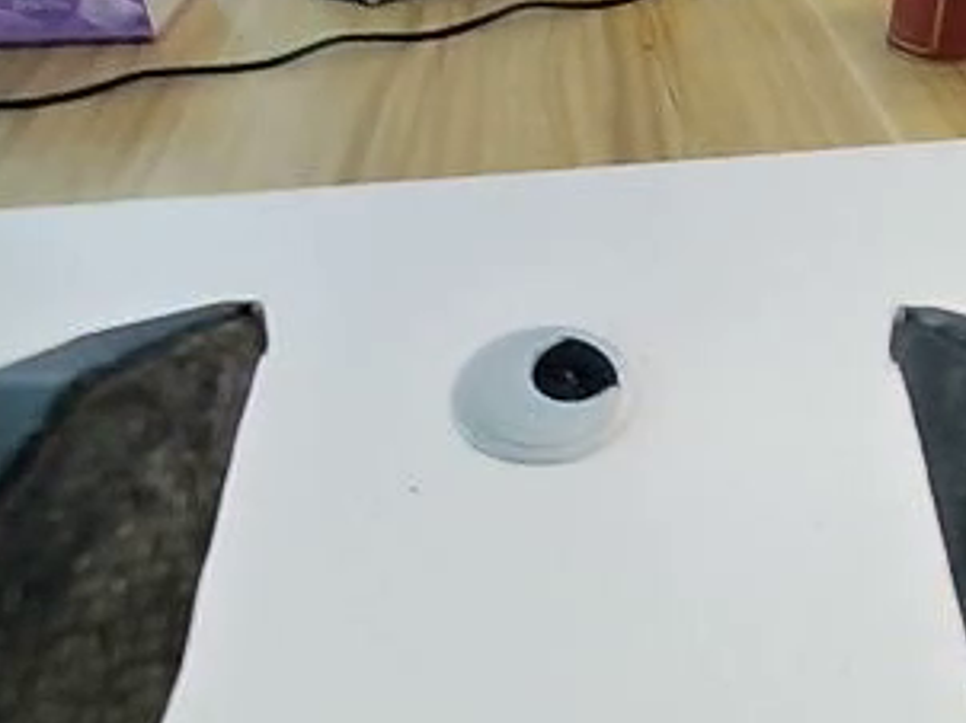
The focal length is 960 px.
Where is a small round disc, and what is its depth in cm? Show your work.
Pixel: (545, 391)
Edges: (455, 395), (625, 395)
Span in pixels = 625 - 455 = 170 px
Actual span: about 5.5 cm
Distance = focal length * actual span / span in pixels = 960 * 5.5 / 170 = 31.1 cm
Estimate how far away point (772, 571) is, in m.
0.258
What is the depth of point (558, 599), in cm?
25.7
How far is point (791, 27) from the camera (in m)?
0.530
